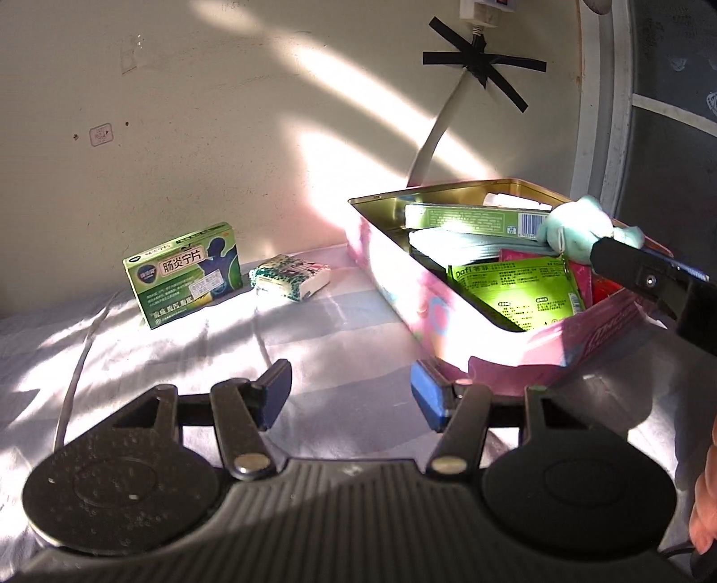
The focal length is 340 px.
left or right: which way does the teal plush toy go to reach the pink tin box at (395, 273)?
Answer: left
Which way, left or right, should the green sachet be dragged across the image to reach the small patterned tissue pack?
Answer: left
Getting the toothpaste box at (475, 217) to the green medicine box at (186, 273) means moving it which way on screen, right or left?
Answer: left
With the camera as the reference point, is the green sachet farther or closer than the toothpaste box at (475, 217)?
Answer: closer
